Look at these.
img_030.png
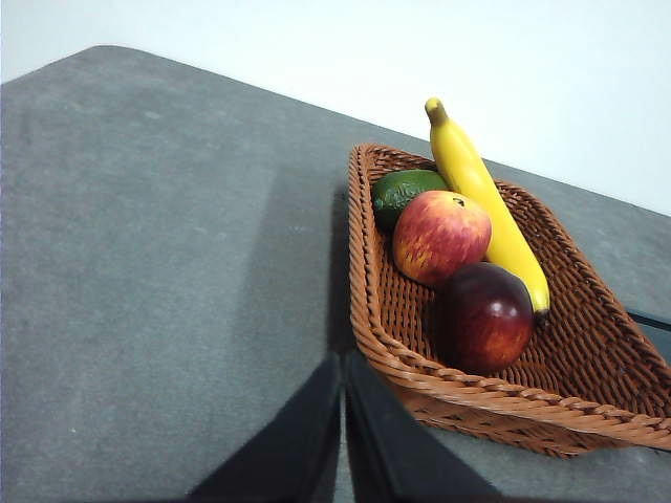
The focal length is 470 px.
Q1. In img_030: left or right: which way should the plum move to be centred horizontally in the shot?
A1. left

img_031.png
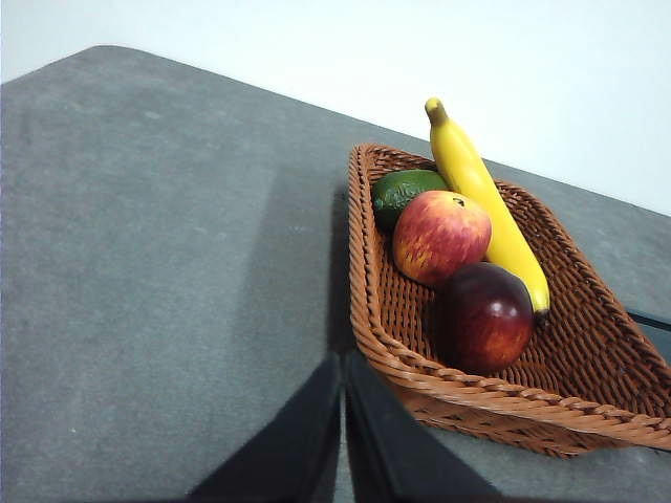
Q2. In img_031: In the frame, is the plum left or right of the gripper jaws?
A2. right

